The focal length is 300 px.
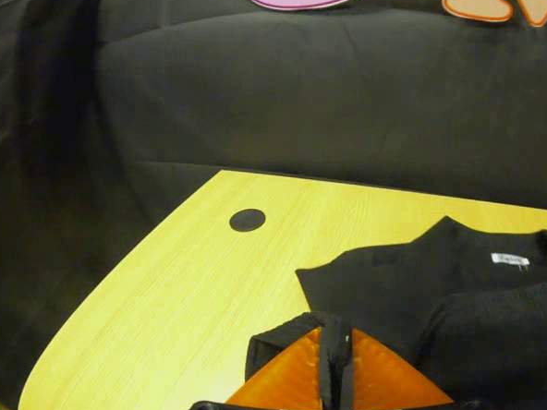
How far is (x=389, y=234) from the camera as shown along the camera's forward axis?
0.36 meters

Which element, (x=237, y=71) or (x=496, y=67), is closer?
(x=496, y=67)

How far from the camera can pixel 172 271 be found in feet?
1.12

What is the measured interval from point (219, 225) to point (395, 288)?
25.6 centimetres

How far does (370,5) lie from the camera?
336mm

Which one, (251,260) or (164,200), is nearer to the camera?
(251,260)

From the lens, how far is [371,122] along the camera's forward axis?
0.44 metres

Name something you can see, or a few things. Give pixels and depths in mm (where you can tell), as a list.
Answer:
- black buttoned garment (536,330)
- tabletop (247,219): 421 mm
- yellow wooden table (185,302): 297 mm

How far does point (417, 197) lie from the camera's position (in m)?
0.43

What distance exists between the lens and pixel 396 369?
3.60 inches

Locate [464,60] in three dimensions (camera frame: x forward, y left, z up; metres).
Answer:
(0.323, -0.273, 0.256)

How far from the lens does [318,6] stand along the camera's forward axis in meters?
0.37

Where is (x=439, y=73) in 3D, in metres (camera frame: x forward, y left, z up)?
(0.353, -0.241, 0.234)

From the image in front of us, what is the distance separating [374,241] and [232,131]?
35.9 cm

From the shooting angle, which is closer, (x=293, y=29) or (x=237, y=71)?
(x=293, y=29)

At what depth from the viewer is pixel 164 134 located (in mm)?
617

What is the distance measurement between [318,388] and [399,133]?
17.66 inches

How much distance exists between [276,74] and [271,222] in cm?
28.4
